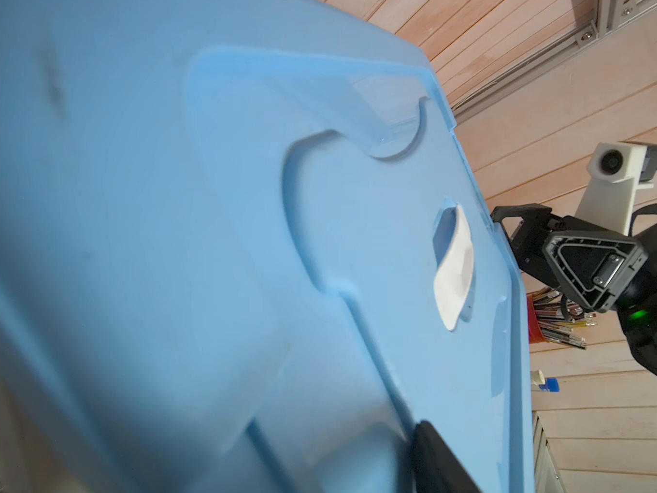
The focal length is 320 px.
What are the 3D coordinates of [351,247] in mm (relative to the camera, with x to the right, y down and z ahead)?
(6, 0, 89)

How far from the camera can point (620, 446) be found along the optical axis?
731mm

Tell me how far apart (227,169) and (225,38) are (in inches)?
0.99

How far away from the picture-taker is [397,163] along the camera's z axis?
0.14m

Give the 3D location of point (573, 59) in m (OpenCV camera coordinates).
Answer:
(0.509, -0.361, 0.677)

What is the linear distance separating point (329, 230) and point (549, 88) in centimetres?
85.2

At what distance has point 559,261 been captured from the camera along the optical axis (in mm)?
281

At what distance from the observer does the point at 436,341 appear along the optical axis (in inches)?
4.81

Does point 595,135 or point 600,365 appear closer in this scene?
point 595,135

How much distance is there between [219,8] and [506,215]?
33.1 centimetres

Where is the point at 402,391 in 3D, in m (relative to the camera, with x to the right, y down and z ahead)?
(0.023, 0.041, 0.097)

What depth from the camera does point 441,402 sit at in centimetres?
11.5

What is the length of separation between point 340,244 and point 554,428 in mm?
1022

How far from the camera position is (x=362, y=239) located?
95 mm

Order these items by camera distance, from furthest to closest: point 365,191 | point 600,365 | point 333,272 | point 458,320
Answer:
point 600,365
point 458,320
point 365,191
point 333,272

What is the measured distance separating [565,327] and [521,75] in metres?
0.51

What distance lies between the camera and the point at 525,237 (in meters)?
0.35

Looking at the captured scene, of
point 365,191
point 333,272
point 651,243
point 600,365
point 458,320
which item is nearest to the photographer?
point 333,272

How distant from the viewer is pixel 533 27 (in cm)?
59.2

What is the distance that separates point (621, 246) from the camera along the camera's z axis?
0.28 metres

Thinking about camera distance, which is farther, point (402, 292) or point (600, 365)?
point (600, 365)

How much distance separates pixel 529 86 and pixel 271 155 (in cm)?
86.3

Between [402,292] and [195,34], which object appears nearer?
[195,34]
